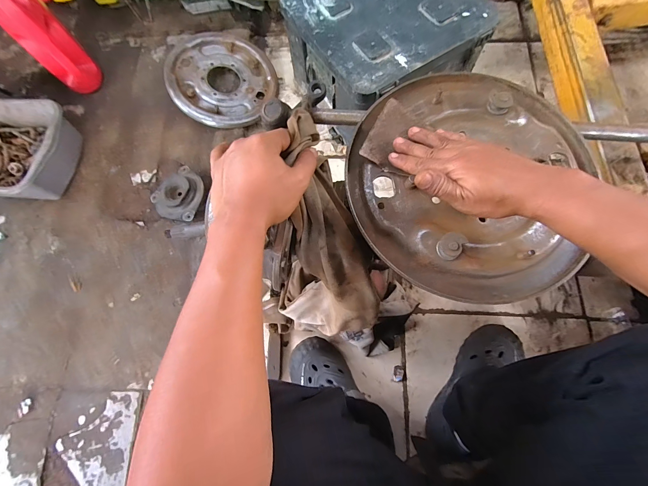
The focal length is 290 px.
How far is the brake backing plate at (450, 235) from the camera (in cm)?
35.1
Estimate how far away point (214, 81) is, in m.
0.78
